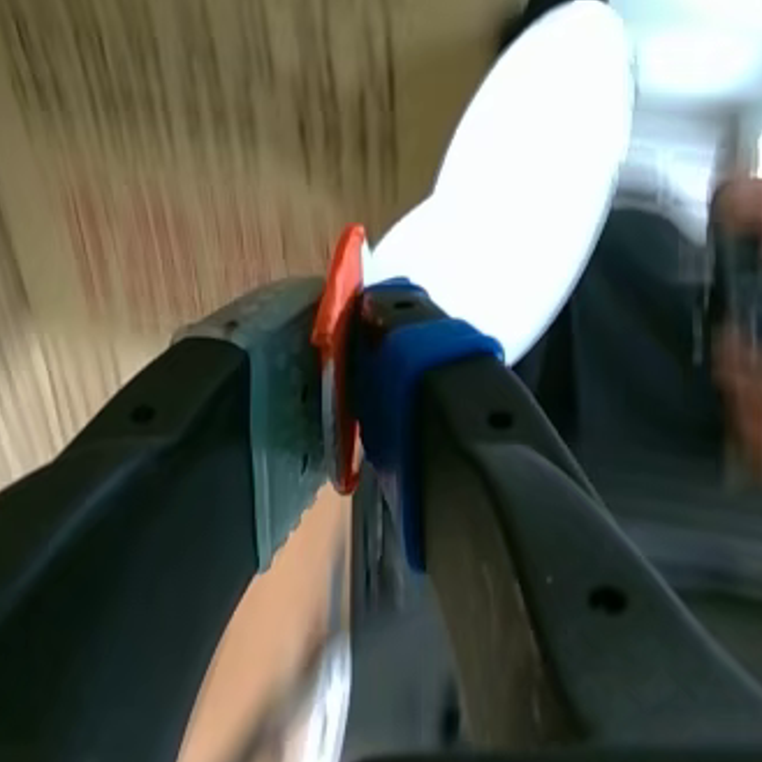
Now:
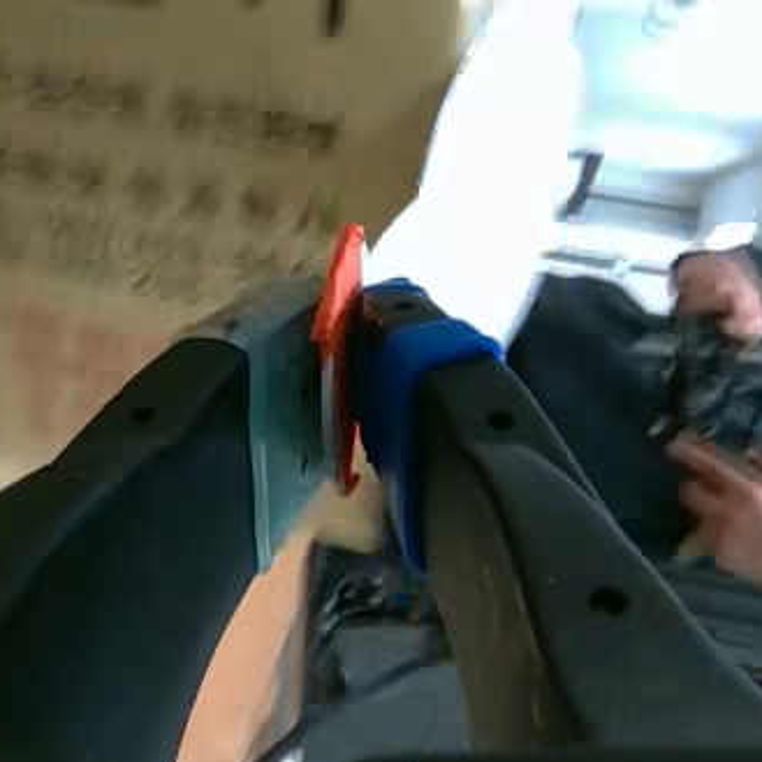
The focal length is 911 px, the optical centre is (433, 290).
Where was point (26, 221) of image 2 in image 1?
[79, 100]
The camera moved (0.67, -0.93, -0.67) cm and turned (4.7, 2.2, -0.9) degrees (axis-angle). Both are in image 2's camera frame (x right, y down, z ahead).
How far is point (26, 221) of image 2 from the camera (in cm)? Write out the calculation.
In image 1: (79, 100)
Lens distortion: small
Without the rotation = (79, 100) rotated by (-4.7, -2.2, 0.9) degrees = (46, 169)
Shift in y = 169 - 221 = -52 px
Pixels from centre = 169 - 290 = -121 px
Depth = (focal length · move down - pixels from centre · move ahead) / shift = (911 · (-0.93) - (-121) · (-0.67)) / (-52) = (-847.23 - 81.07) / (-52) = -928.3 / (-52) = 17.9 cm
